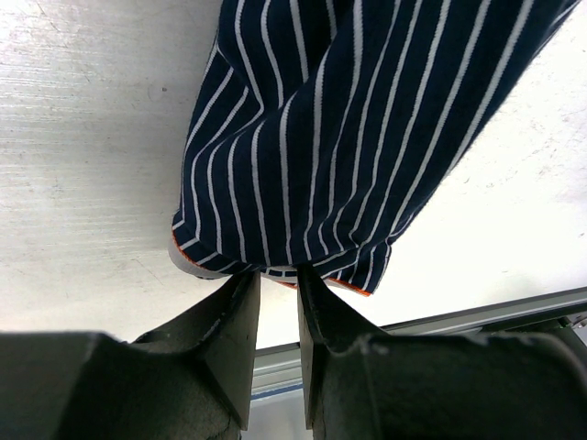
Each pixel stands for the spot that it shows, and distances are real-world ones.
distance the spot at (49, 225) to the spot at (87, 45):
6 cm.
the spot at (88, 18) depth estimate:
8 cm.
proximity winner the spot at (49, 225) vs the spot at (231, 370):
The spot at (231, 370).
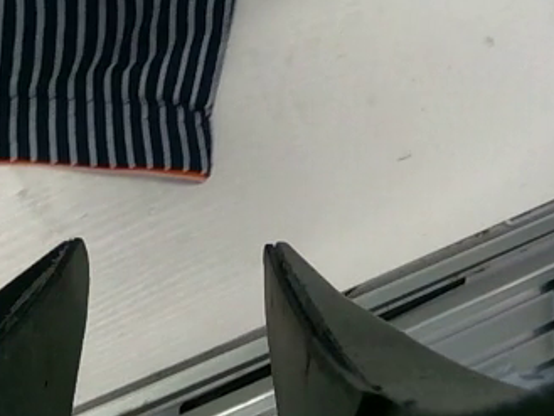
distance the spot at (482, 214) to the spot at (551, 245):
5 cm.
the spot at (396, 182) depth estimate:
29 cm.
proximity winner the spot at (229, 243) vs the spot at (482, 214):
The spot at (229, 243).
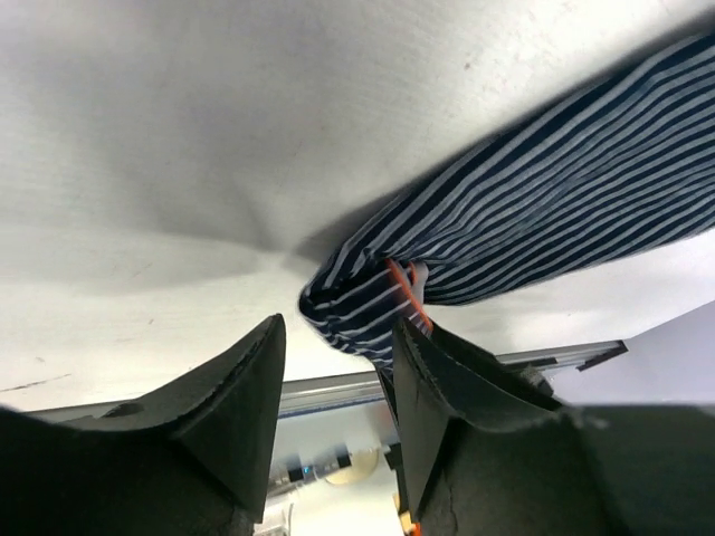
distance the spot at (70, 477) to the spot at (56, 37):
8 cm.
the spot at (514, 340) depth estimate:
43 cm.
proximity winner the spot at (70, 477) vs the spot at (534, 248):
The spot at (70, 477).
